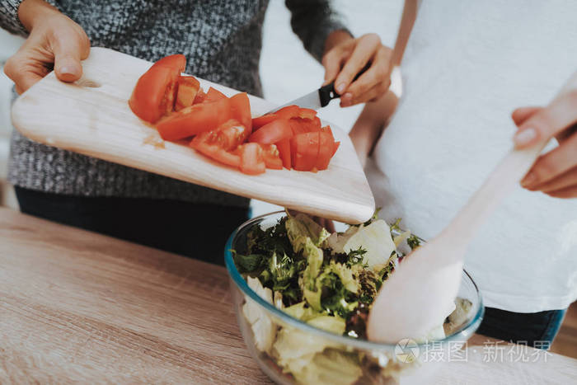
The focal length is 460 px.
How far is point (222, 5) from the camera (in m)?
0.614
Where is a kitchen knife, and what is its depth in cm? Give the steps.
Position in the image: (319, 96)
Endpoints: (267, 113), (370, 66)
Span in pixels = sqrt((370 - 267)^2 + (113 - 66)^2) = 113 px
Real span: about 13.6 cm
Distance from the camera = focal length * real span / span in pixels = 460 * 13.6 / 113 = 55.4 cm
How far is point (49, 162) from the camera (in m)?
0.623
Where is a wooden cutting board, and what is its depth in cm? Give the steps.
Position in the image: (136, 147)
Endpoints: (25, 92), (373, 204)
Span in pixels = sqrt((373 - 25)^2 + (204 - 92)^2) = 366 px
Real span: about 33.4 cm
Distance from the camera = focal length * real span / span in pixels = 460 * 33.4 / 366 = 42.0 cm
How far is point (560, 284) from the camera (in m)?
0.517
